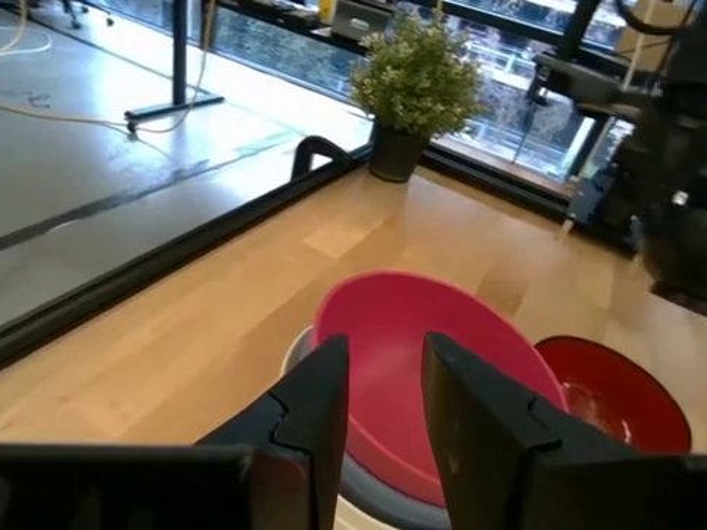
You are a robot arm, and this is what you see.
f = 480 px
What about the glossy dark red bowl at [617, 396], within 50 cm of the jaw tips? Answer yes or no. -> Yes
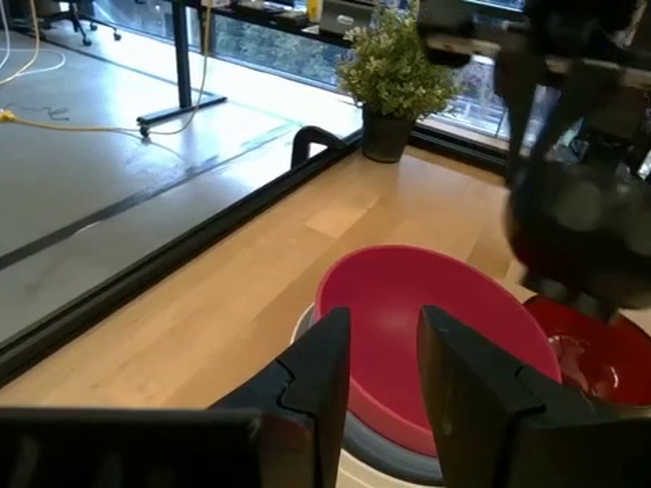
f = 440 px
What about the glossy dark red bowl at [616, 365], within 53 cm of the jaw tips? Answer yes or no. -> Yes
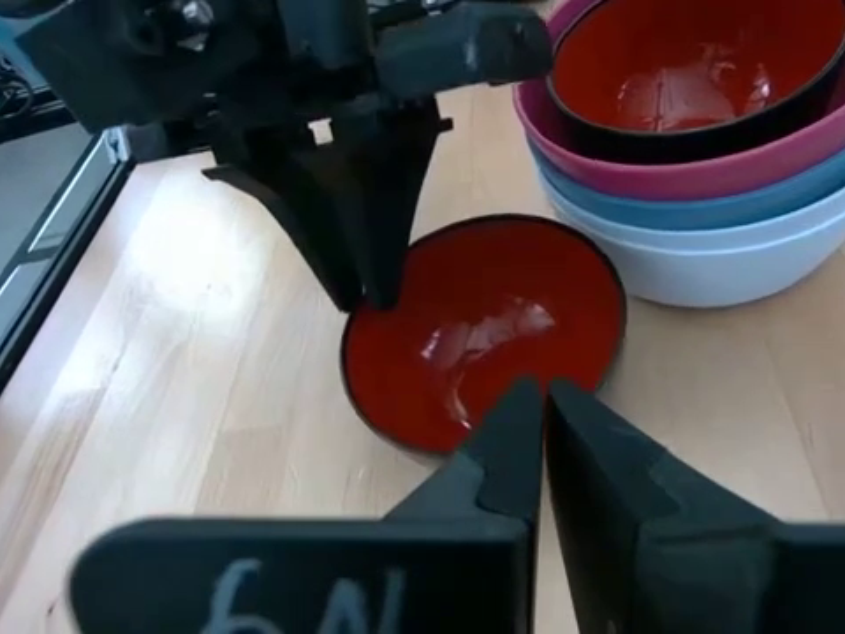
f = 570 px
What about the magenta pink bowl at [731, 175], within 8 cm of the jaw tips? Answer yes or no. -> No
